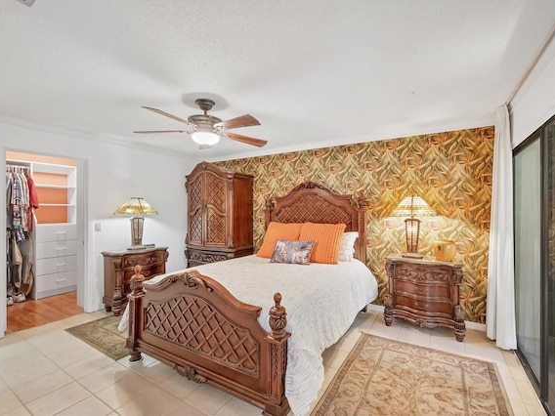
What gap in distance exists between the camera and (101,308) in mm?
3923

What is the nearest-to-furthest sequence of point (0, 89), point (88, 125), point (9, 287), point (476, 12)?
point (476, 12), point (0, 89), point (88, 125), point (9, 287)

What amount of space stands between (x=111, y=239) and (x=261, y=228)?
2284 millimetres

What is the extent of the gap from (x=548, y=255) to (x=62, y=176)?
6.99 m

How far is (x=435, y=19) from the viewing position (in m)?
1.44

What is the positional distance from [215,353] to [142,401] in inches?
24.1

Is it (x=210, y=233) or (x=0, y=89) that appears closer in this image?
(x=0, y=89)

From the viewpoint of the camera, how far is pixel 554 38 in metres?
1.56

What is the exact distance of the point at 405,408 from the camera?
1852mm

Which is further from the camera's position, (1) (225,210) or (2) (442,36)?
(1) (225,210)

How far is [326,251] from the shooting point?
333cm

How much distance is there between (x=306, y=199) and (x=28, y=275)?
4.67 metres

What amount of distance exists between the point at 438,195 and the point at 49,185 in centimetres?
631

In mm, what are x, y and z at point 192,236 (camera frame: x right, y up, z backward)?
(-1527, -518, -4871)

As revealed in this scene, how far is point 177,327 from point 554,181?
3.06 m

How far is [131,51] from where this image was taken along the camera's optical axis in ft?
5.89

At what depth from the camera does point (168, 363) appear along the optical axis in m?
2.27

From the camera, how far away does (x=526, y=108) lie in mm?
2168

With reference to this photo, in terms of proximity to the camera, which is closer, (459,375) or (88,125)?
(459,375)

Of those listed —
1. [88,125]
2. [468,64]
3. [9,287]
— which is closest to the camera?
[468,64]

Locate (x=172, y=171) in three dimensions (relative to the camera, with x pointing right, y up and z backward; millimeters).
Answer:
(-1916, 672, -4983)

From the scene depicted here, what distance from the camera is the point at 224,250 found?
173 inches

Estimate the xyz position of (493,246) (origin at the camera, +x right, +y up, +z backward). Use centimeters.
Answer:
(226, -40, -271)
